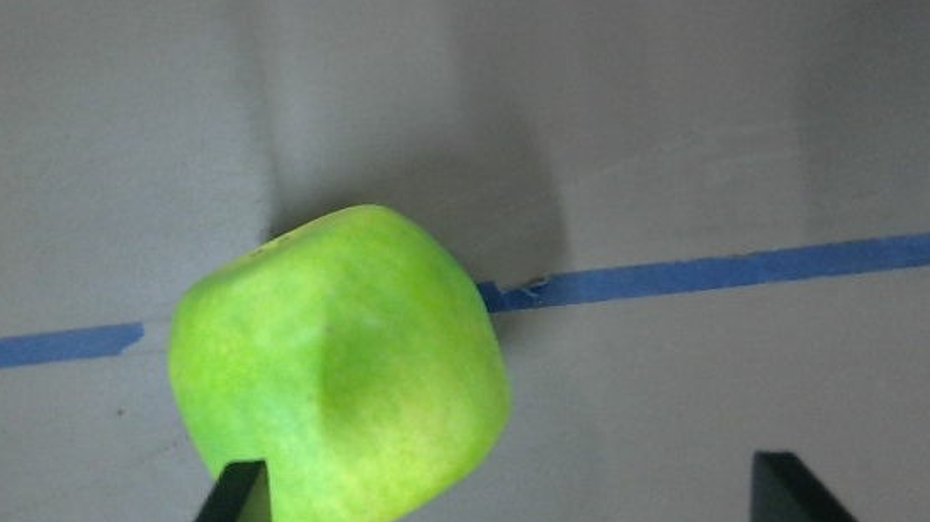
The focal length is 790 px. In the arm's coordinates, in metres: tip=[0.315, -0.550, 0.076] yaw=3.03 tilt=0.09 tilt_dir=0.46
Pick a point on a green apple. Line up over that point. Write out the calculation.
Green apple: at (335, 354)
Going straight down, the gripper lands at: (507, 422)
Error right in the picture ~ -0.038 m
Error up in the picture ~ 0.022 m
Picture right, in the arm's axes = (cos(yaw), sin(yaw)) = (cos(3.03), sin(3.03)) = (-0.994, 0.111)
Picture up, in the arm's axes = (-sin(yaw), cos(yaw)) = (-0.111, -0.994)
Move = error right * picture right + error up * picture up = -0.038 * (-0.994, 0.111) + 0.022 * (-0.111, -0.994) = (0.035, -0.026) m
Target = tip + move = (0.315, -0.550) + (0.035, -0.026) = (0.350, -0.576) m
Distance to move = sqrt(0.035**2 + (-0.026)**2) = 0.044 m
Already lined up (within 0.02 m)? 0.044 >= 0.02, so no
